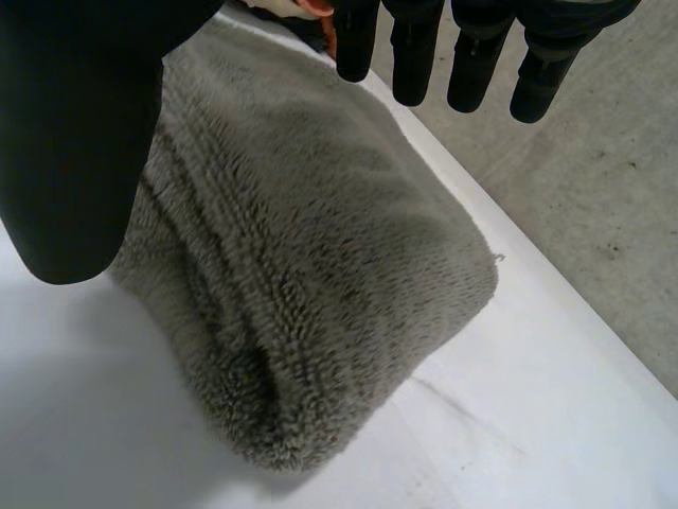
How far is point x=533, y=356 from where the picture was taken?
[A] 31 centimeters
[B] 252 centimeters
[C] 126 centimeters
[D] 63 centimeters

A

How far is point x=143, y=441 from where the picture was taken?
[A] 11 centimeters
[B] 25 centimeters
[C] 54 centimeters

A

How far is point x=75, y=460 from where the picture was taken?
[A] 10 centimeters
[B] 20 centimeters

A

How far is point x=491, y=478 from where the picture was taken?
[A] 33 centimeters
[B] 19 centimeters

B

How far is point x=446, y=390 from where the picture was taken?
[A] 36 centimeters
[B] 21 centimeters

B

